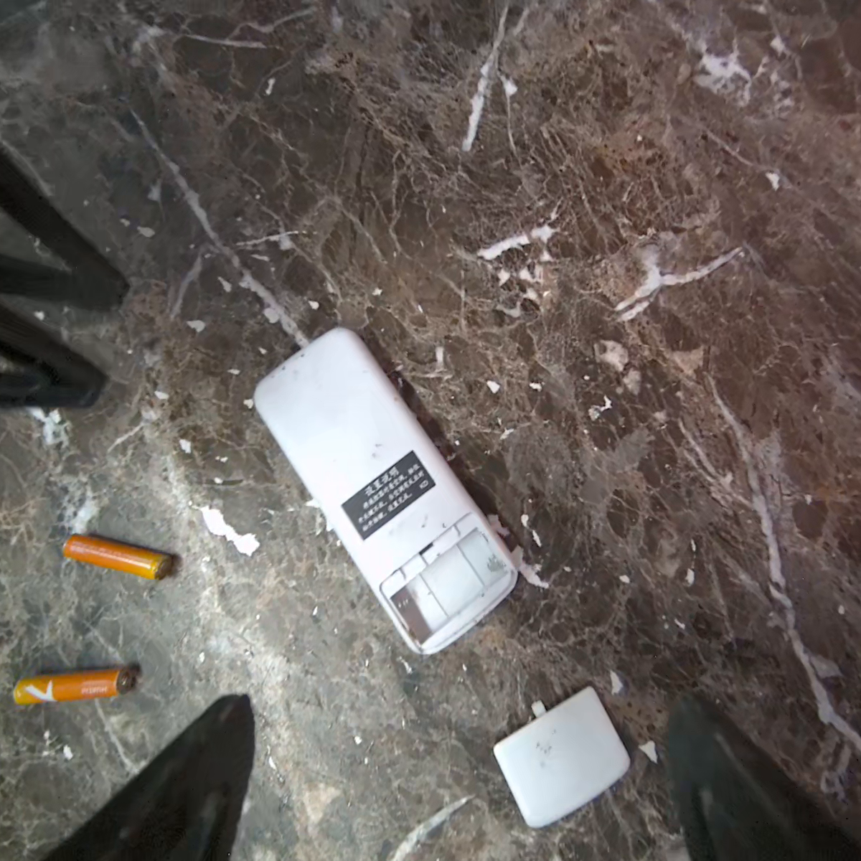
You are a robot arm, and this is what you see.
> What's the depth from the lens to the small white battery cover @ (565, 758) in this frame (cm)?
It's about 19.9 cm away.
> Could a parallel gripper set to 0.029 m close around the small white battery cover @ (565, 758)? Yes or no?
No.
